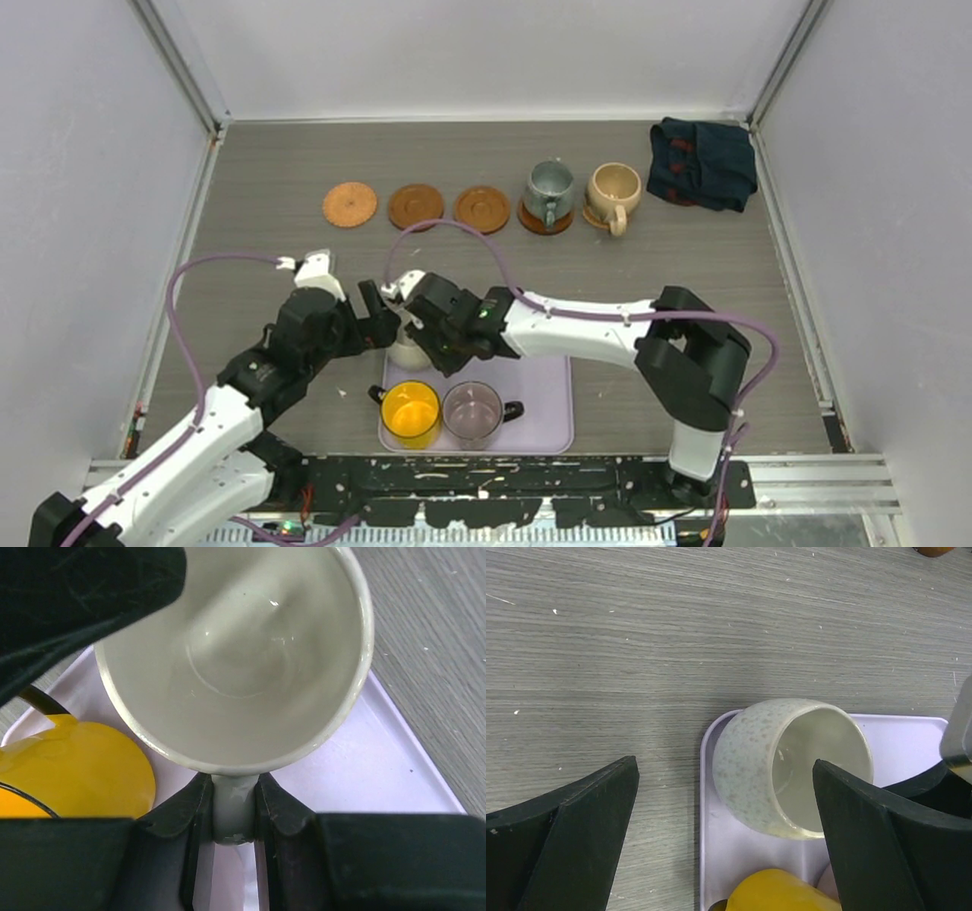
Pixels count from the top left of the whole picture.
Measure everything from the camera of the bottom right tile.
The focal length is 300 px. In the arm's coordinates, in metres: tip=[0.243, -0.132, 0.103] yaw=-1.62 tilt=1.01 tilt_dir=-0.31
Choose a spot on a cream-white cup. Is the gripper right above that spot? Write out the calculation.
Cream-white cup: pixel (790, 767)
Spot straight below the gripper: (680, 759)
Error right in the image ≈ 0.084 m
Error up in the image ≈ -0.006 m
Image right, in the arm's axes = (cos(yaw), sin(yaw)) = (cos(-1.62), sin(-1.62)) = (-0.049, -0.999)
Image up, in the arm's axes = (-sin(yaw), cos(yaw)) = (0.999, -0.049)
Move = error right · image right + error up · image up = 0.084 · (-0.049, -0.999) + (-0.006) · (0.999, -0.049) = (-0.010, -0.084) m
New position = tip + move = (0.243, -0.132) + (-0.010, -0.084) = (0.233, -0.216) m
Length of the move = √((-0.010)² + (-0.084)²) = 0.085 m
Lined up (within 0.02 m)? 0.085 ≥ 0.02, so no
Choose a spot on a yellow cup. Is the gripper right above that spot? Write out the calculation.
Yellow cup: pixel (774, 892)
Spot straight below the gripper: (680, 759)
Error right in the image ≈ 0.060 m
Error up in the image ≈ -0.094 m
Image right, in the arm's axes = (cos(yaw), sin(yaw)) = (cos(-1.62), sin(-1.62)) = (-0.049, -0.999)
Image up, in the arm's axes = (-sin(yaw), cos(yaw)) = (0.999, -0.049)
Move = error right · image right + error up · image up = 0.060 · (-0.049, -0.999) + (-0.094) · (0.999, -0.049) = (-0.097, -0.055) m
New position = tip + move = (0.243, -0.132) + (-0.097, -0.055) = (0.146, -0.187) m
Length of the move = √((-0.097)² + (-0.055)²) = 0.112 m
Lined up (within 0.02 m)? 0.112 ≥ 0.02, so no
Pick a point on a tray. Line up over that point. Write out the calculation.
Tray: pixel (713, 850)
Spot straight below the gripper: (680, 759)
Error right in the image ≈ 0.028 m
Error up in the image ≈ -0.073 m
Image right, in the arm's axes = (cos(yaw), sin(yaw)) = (cos(-1.62), sin(-1.62)) = (-0.049, -0.999)
Image up, in the arm's axes = (-sin(yaw), cos(yaw)) = (0.999, -0.049)
Move = error right · image right + error up · image up = 0.028 · (-0.049, -0.999) + (-0.073) · (0.999, -0.049) = (-0.074, -0.024) m
New position = tip + move = (0.243, -0.132) + (-0.074, -0.024) = (0.169, -0.156) m
Length of the move = √((-0.074)² + (-0.024)²) = 0.078 m
Lined up already (within 0.02 m)? 0.078 ≥ 0.02, so no
